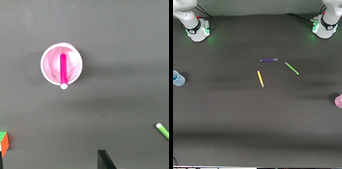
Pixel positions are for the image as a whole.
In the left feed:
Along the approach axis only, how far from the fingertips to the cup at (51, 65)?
27.6 cm
